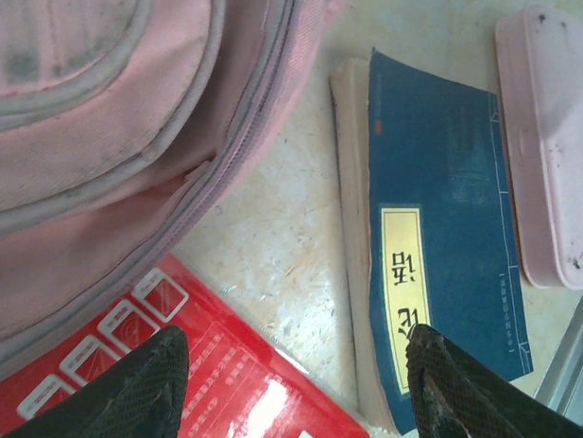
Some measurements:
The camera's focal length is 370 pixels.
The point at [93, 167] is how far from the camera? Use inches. Around 5.1 inches
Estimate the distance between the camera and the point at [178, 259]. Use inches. Around 6.0 inches
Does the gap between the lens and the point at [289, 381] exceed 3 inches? Yes
